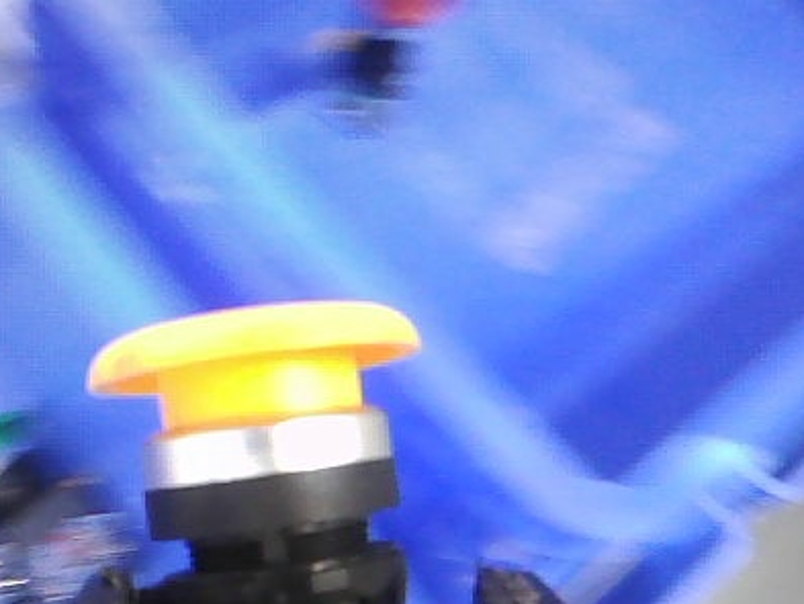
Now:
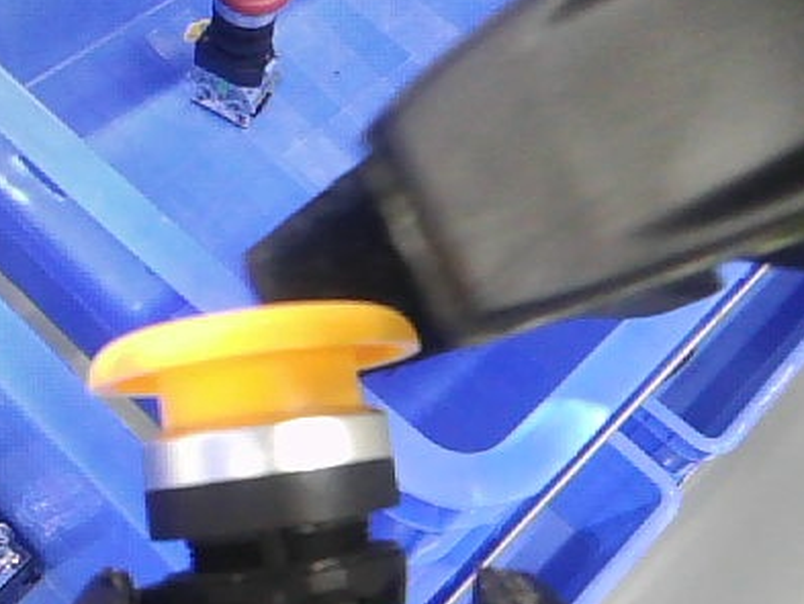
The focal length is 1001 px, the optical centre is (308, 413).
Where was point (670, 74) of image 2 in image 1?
out of view
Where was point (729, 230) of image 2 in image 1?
moved
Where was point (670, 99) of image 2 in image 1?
out of view
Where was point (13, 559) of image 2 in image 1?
[120, 550]
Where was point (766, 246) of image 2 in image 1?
moved
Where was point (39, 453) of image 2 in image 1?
hidden
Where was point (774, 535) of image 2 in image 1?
out of view
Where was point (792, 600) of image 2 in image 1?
out of view
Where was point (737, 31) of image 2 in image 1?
out of view
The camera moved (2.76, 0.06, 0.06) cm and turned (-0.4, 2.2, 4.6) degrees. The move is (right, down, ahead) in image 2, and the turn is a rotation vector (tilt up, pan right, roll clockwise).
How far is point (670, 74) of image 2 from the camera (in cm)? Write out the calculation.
Same point in image 1: out of view, so can't triangulate
Depth by eye ≈ 8.5 cm
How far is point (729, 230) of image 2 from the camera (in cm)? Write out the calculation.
Same point in image 1: it moved, so can't triangulate
Depth by eye ≈ 8.7 cm
